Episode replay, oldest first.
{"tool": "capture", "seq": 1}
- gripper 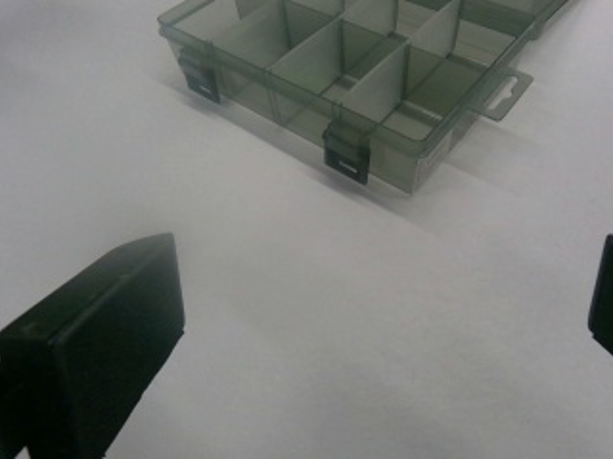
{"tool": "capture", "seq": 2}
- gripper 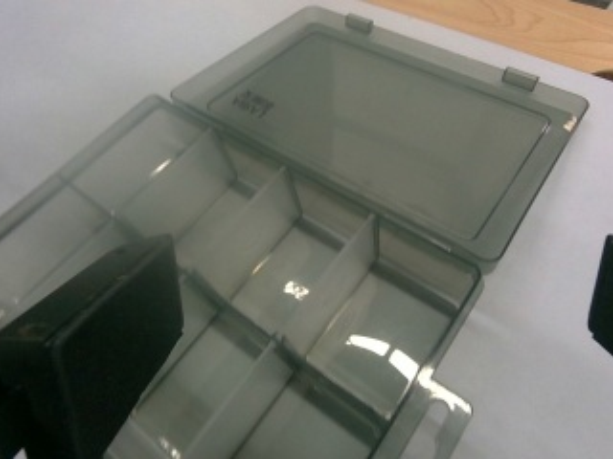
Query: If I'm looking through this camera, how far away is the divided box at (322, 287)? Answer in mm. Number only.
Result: 162
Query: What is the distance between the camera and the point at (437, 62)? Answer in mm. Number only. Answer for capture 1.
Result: 222
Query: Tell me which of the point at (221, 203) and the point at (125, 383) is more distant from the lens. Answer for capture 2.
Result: point at (221, 203)
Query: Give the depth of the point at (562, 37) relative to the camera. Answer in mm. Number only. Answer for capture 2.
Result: 287
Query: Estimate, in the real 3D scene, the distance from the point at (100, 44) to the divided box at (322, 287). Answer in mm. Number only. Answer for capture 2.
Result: 297
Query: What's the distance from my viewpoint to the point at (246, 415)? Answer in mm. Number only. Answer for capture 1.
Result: 172
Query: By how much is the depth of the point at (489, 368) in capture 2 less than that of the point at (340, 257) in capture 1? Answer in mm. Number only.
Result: 36
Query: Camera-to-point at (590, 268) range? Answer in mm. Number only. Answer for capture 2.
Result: 183
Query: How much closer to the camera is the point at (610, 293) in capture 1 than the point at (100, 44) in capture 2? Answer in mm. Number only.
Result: 261
